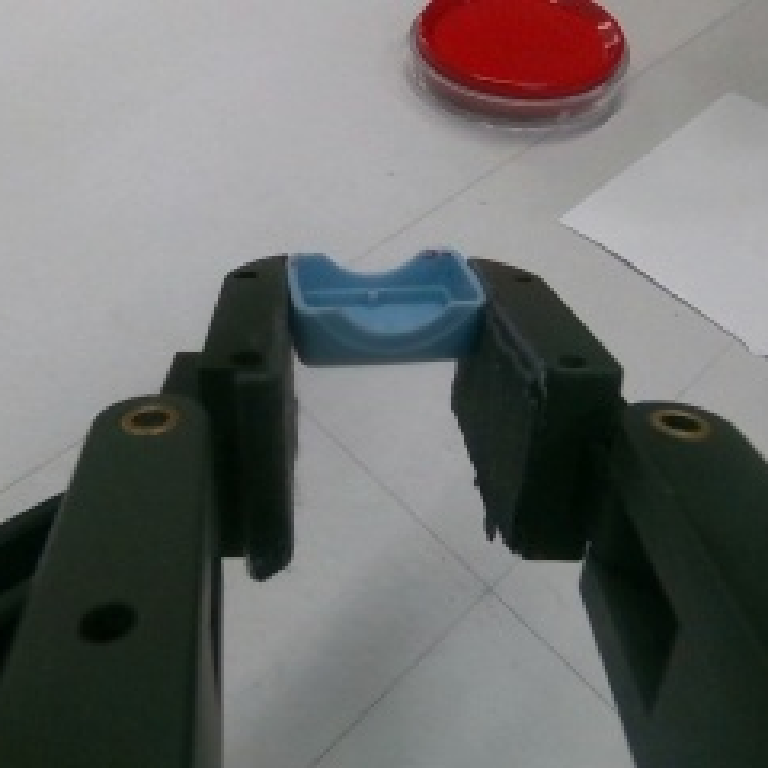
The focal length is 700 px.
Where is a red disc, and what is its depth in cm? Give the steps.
Location: (520, 49)
Endpoints: (420, 49), (625, 49)
Span in pixels = 625 - 420 = 205 px
Real span: about 7.5 cm
Distance from the camera = focal length * real span / span in pixels = 700 * 7.5 / 205 = 25.6 cm
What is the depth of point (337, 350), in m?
0.082
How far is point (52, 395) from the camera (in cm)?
18.0
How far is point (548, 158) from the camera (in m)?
0.236
